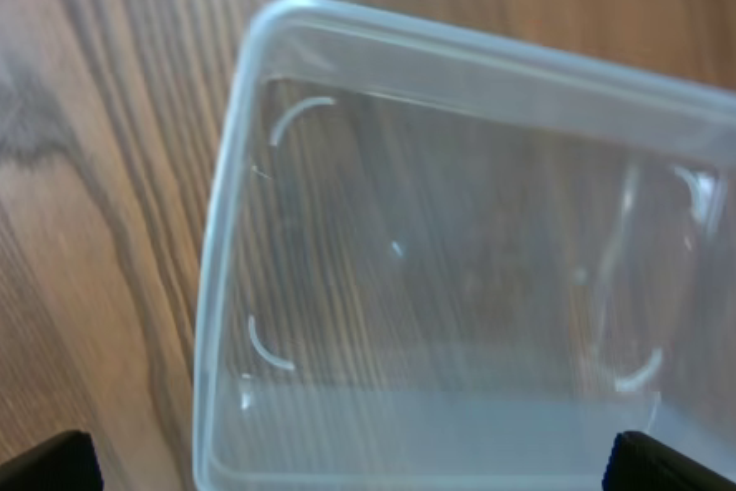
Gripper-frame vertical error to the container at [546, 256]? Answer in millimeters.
down: 63 millimeters

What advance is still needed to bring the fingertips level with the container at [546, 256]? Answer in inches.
8.7 inches

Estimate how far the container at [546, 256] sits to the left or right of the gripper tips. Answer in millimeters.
right: 113 millimeters

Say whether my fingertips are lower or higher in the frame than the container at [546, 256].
lower

